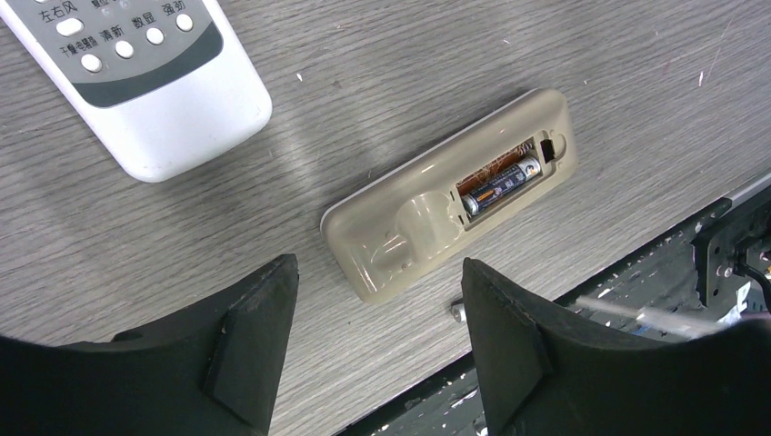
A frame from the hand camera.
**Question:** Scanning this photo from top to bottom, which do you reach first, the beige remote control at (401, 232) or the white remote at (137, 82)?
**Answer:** the white remote

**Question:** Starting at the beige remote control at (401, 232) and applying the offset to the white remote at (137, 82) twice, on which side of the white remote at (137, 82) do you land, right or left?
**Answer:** left

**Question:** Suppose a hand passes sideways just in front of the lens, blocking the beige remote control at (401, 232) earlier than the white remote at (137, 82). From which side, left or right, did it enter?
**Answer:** right

